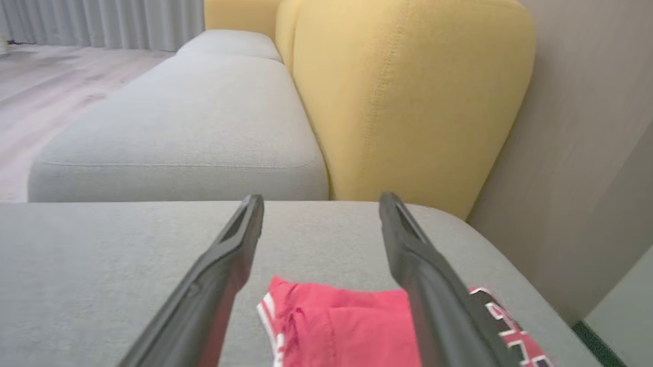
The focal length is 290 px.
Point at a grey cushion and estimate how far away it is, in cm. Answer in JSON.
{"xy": [198, 136], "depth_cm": 57.6}
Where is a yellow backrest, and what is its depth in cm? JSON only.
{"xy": [414, 46], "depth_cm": 43.1}
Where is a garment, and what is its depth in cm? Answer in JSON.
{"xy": [333, 326], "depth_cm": 19.1}
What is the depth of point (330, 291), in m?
0.24
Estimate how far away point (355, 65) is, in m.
0.52
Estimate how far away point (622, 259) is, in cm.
52.6
